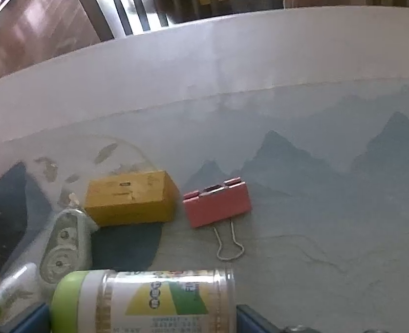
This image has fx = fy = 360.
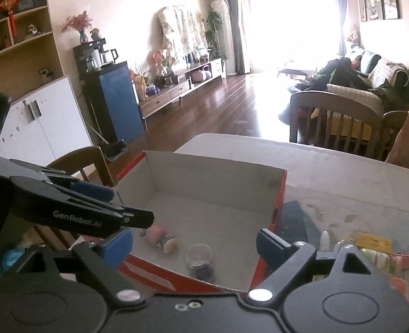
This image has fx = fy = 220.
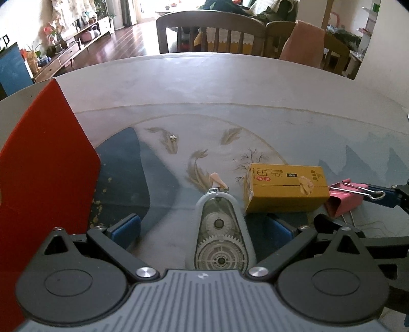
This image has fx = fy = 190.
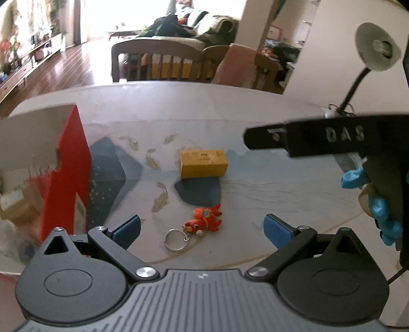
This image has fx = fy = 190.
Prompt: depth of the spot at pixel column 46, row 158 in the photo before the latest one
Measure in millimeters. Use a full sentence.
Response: Relative to the camera, the spot at pixel column 46, row 158 in the photo before the latest one sits at a depth of 98 mm.

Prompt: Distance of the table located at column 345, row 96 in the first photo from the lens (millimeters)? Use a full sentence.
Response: Looking through the camera, the table located at column 345, row 96 in the first photo is about 354 mm away.

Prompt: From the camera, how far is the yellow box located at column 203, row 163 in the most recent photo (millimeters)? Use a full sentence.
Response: The scene depth at the yellow box located at column 203, row 163 in the most recent photo is 277 mm.

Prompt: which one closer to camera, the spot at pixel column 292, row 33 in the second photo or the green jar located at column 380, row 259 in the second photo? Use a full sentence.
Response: Out of the spot at pixel column 292, row 33 in the second photo and the green jar located at column 380, row 259 in the second photo, closest to the camera is the green jar located at column 380, row 259 in the second photo.

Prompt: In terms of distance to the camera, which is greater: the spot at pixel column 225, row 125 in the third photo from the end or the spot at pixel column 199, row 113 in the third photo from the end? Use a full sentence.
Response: Between the spot at pixel column 225, row 125 in the third photo from the end and the spot at pixel column 199, row 113 in the third photo from the end, the object deeper in the scene is the spot at pixel column 199, row 113 in the third photo from the end.

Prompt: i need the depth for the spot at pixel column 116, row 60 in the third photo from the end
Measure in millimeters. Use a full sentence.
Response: Measured from the camera, the spot at pixel column 116, row 60 in the third photo from the end is 2261 mm away.

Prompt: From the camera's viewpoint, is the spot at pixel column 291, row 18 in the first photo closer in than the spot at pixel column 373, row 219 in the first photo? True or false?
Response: False

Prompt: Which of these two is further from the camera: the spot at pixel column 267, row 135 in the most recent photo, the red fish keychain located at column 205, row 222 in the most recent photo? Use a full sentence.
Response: Comparing the red fish keychain located at column 205, row 222 in the most recent photo and the spot at pixel column 267, row 135 in the most recent photo, the more distant object is the red fish keychain located at column 205, row 222 in the most recent photo.

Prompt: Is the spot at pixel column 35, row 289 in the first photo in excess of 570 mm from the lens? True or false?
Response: False

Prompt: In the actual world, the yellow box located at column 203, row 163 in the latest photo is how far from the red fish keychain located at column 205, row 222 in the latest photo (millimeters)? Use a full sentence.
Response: Between the yellow box located at column 203, row 163 in the latest photo and the red fish keychain located at column 205, row 222 in the latest photo, the distance is 85 mm.

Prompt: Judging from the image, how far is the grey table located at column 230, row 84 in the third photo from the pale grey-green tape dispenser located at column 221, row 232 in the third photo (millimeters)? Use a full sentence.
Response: Taking depth into account, the grey table located at column 230, row 84 in the third photo and the pale grey-green tape dispenser located at column 221, row 232 in the third photo are 222 mm apart.

